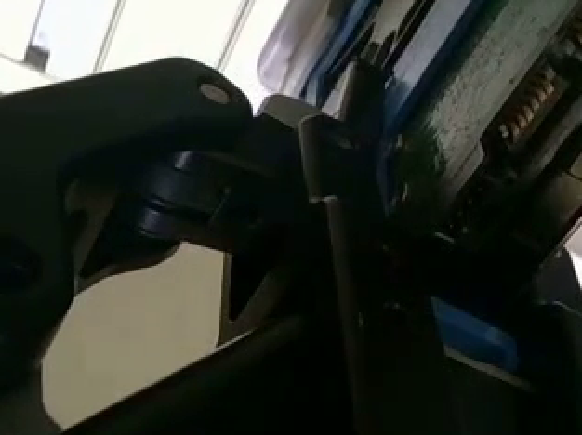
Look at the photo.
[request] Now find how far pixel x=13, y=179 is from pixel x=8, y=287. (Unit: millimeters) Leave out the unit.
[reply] 16
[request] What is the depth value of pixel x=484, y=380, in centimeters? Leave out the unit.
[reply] 9.4
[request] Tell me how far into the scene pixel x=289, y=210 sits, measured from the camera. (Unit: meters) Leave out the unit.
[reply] 0.112
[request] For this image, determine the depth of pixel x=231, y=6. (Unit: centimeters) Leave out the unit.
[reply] 25.7
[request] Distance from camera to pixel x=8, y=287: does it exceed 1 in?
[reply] Yes.
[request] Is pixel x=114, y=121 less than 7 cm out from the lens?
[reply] No.
